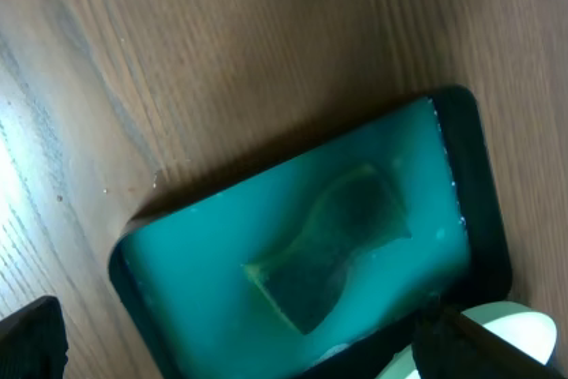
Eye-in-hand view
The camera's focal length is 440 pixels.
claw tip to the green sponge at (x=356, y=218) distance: 234 millimeters.
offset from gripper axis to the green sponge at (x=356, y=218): 83 millimeters to the right; 99 millimeters down.
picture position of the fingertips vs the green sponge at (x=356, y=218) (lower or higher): Lower.
